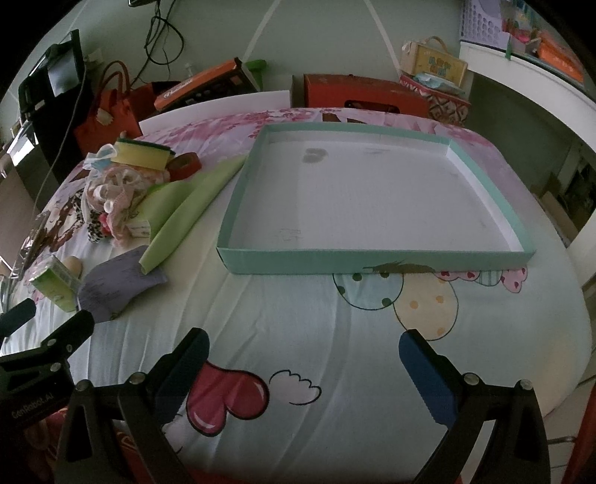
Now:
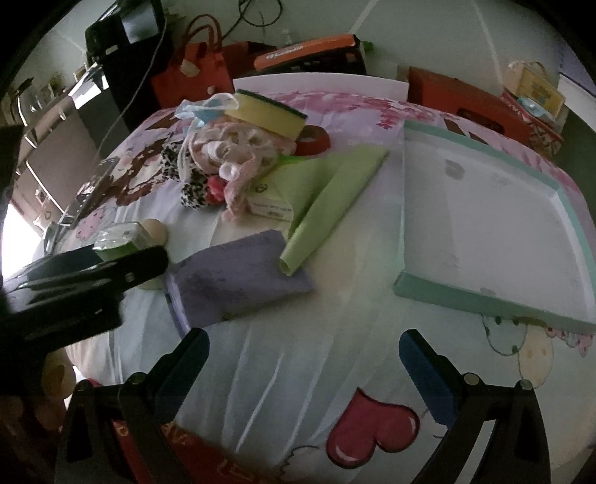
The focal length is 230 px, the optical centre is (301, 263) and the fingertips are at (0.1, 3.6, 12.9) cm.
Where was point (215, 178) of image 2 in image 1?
[103, 214]
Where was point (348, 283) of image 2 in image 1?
[194, 272]
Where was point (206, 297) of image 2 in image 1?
[98, 302]
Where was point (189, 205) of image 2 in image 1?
[93, 240]
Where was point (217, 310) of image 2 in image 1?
[107, 310]
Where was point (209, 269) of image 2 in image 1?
[95, 279]
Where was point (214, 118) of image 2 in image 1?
[106, 166]
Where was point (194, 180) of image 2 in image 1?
[94, 219]
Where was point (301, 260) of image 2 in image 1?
[157, 261]
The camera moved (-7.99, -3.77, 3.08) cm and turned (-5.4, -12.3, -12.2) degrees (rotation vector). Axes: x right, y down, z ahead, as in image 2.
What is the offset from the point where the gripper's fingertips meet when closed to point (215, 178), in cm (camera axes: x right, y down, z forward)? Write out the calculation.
Match in image 1: (103, 214)
Lens distortion: too large to triangulate
Depth by eye ≈ 17.3 cm
Right of the camera ≈ -7.3 cm
Down from the camera ≈ -7.1 cm
From the fingertips = (right, down, depth) − fingertips = (-7.3, -7.1, 17.3) − (0.1, 3.6, 12.9) = (-7.4, -10.7, 4.4) cm
Between the fingers? no
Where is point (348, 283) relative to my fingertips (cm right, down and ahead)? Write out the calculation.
Match in image 1: (194, 272)
Lens distortion: too large to triangulate
Depth by eye ≈ 15.8 cm
Right of the camera = (x − centre x) × depth / focal length = (348 − 301) × 15.8 / 230 = 3.2 cm
Down from the camera = (y − centre y) × depth / focal length = (283 − 263) × 15.8 / 230 = 1.4 cm
From the fingertips = (right, down, depth) − fingertips = (3.2, 1.4, 15.8) − (0.1, 3.6, 12.9) = (3.1, -2.2, 2.9) cm
Between the fingers? no
